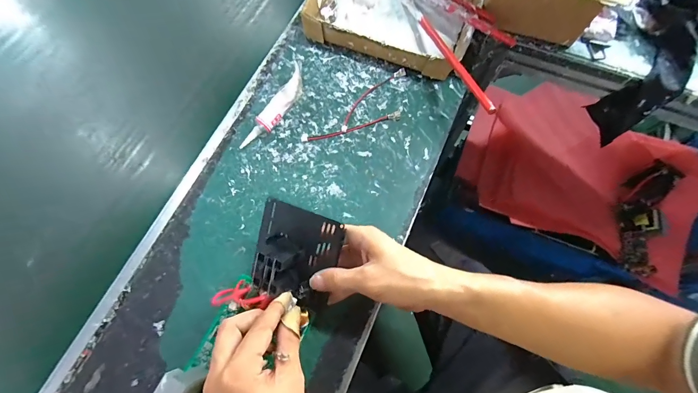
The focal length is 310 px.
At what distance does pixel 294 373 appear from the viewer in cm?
24.9

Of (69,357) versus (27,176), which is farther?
(27,176)

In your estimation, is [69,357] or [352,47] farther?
[352,47]

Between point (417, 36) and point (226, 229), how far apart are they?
15.38 inches

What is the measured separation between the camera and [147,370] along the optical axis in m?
0.329

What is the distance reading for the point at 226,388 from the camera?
22.3 cm

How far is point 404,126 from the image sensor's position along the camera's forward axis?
419 mm

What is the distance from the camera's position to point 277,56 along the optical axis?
466 mm

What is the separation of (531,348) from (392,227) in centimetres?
18.3

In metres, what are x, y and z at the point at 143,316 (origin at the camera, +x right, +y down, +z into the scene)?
(-0.226, 0.132, 0.342)

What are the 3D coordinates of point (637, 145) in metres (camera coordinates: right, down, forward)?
(0.767, -0.136, 0.825)

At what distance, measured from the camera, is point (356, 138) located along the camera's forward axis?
0.413 metres

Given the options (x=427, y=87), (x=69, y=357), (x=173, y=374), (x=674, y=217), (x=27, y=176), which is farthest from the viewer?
(x=27, y=176)

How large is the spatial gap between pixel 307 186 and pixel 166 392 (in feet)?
0.801

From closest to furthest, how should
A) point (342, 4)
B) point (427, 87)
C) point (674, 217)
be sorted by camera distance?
point (427, 87)
point (342, 4)
point (674, 217)

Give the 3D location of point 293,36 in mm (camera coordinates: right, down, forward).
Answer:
(-85, -245, 474)

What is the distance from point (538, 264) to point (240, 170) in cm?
84.8

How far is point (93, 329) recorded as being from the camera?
0.344 meters

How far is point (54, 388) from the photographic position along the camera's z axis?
0.325m

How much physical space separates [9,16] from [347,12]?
1.355 metres

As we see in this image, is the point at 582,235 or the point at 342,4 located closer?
the point at 342,4

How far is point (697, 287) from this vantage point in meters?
0.840

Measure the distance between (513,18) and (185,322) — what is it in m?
0.708
